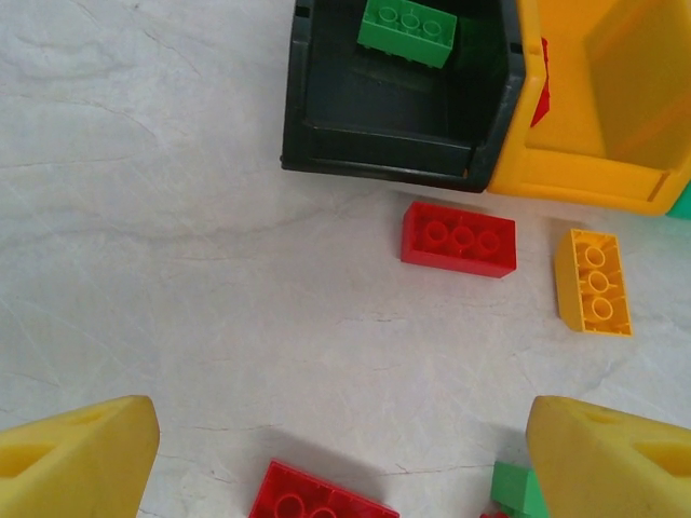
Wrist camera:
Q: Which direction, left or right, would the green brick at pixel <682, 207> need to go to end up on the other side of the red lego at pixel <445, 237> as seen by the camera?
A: Left
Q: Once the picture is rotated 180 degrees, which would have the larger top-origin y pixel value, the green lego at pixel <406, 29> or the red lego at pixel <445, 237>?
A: The green lego
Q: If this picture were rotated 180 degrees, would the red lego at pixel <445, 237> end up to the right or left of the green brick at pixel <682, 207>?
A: Right
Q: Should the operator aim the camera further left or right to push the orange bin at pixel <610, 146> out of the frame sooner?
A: Left
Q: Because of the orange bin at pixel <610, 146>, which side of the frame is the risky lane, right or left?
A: Right
